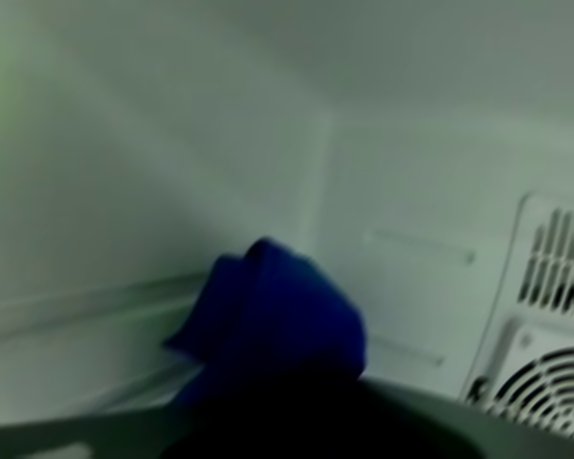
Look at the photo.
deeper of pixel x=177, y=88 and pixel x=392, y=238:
Pixel x=392, y=238.
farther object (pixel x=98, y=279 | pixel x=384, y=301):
Pixel x=384, y=301.
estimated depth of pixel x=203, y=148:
101 mm.
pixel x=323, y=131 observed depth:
146 mm.
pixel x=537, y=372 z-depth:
76 mm.
